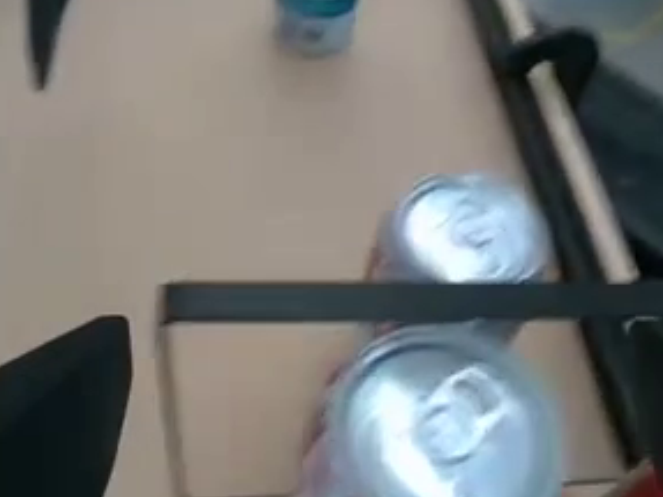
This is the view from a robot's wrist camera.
Query: how far away is the red can at column 430, row 451 from the camera in this shot
Report lengths in centimeters.
Result: 17.7 centimeters
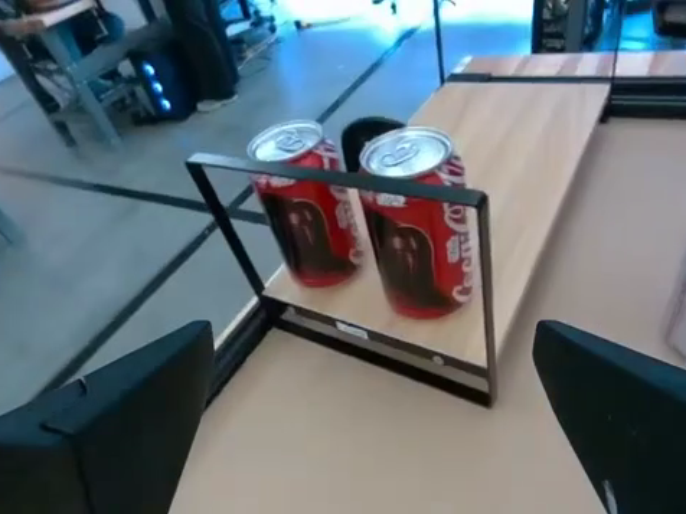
Query: how far away is the red cans at column 414, row 245 from the camera in this shot
Report lengths in centimeters.
Result: 28.0 centimeters
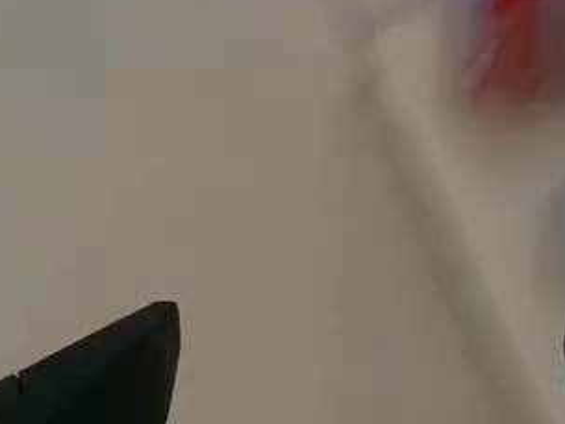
Query: how far away is the shelf at column 499, row 282 from the camera in this shot
Report lengths in centimeters.
Result: 26.1 centimeters
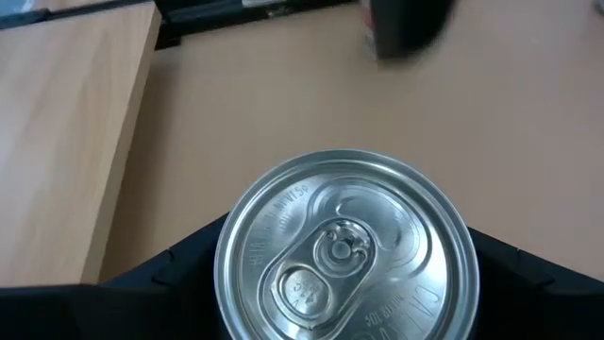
Query: how far away is the silver can at column 344, row 255 from the camera in this shot
Report lengths in centimeters.
Result: 7.1 centimeters
